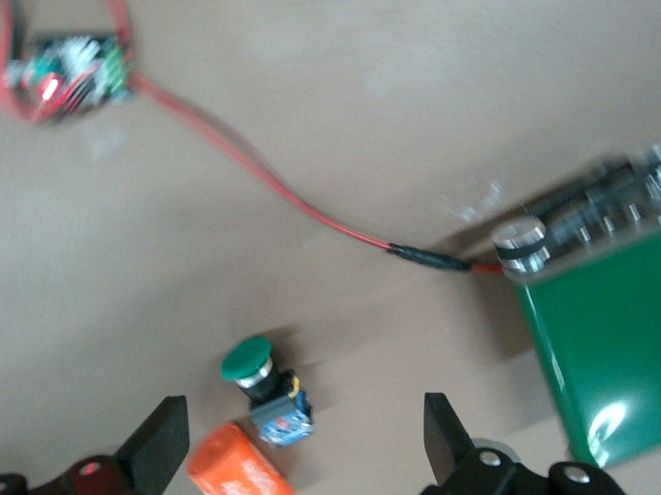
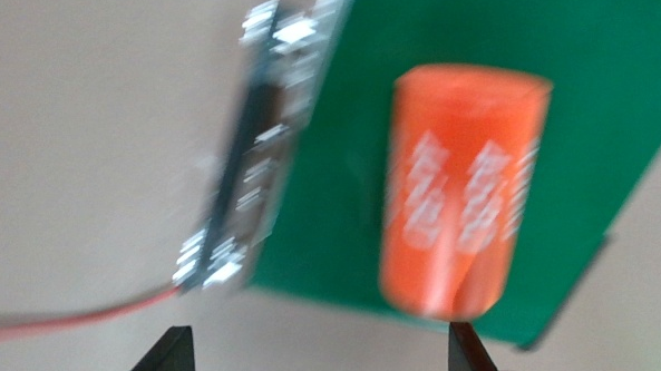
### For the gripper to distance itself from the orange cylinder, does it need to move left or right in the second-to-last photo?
right

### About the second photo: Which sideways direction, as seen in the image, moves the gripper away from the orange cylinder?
left

